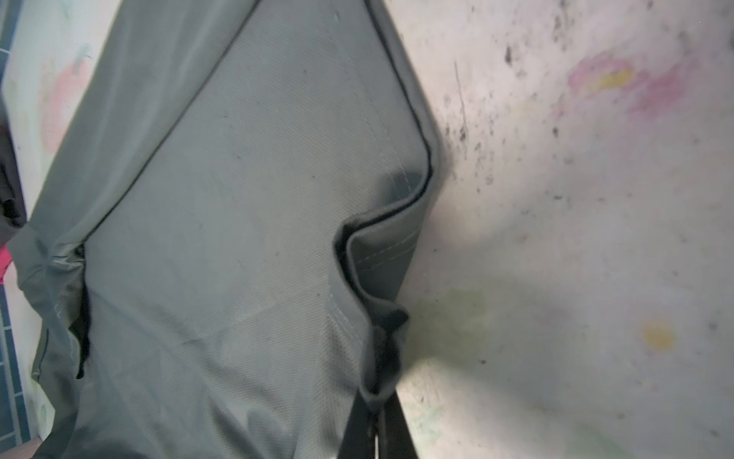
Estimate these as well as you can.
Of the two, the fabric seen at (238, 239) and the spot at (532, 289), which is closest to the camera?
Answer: the spot at (532, 289)
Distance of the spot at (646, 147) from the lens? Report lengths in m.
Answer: 0.075 m
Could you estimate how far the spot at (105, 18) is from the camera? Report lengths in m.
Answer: 0.225 m
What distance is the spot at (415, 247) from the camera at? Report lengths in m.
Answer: 0.107 m
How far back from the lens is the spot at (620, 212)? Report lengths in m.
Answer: 0.078 m
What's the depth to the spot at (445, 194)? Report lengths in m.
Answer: 0.101 m
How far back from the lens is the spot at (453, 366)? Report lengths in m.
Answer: 0.103 m
